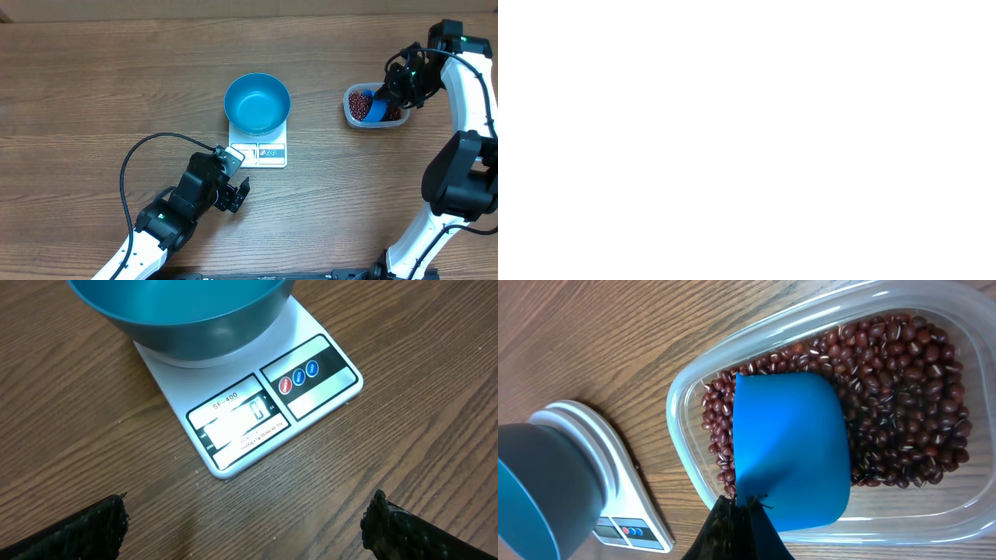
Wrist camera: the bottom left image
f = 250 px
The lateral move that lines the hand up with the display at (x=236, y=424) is 1.0 cm to the left.
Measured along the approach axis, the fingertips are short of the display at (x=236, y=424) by 11.2 cm.
